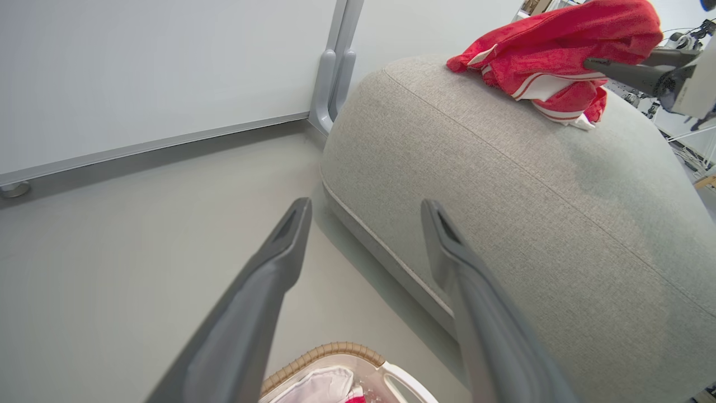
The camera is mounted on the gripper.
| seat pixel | (503, 184) |
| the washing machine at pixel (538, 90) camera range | not visible |
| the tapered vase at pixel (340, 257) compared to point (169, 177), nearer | not in view |
